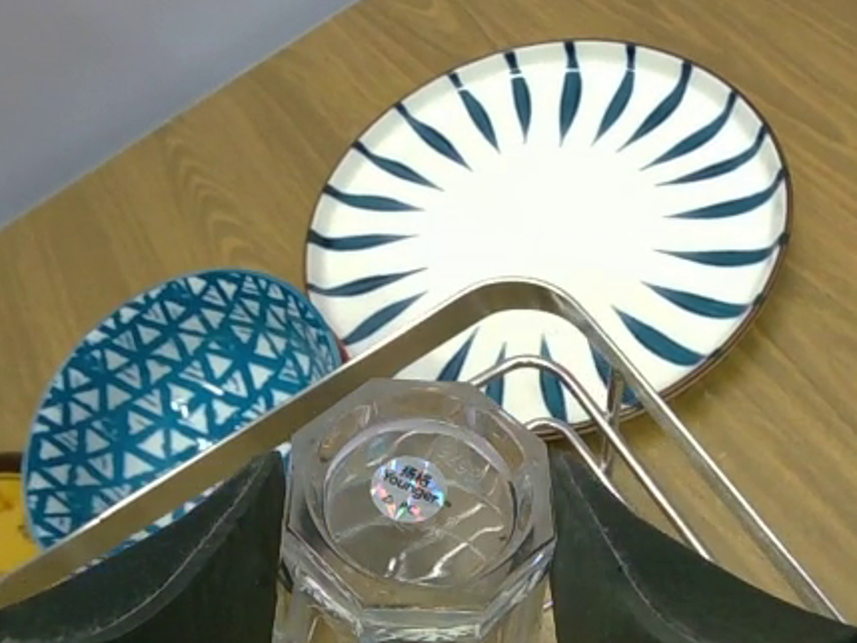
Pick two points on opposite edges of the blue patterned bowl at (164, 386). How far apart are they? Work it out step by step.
Real size: about 11.2 cm
Edge pixels: (22, 466), (300, 294)
Size in pixels = sqrt((300 - 22)^2 + (466 - 294)^2) = 327 px
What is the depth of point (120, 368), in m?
0.295
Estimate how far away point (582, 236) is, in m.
0.328
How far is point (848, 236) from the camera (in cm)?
30.1
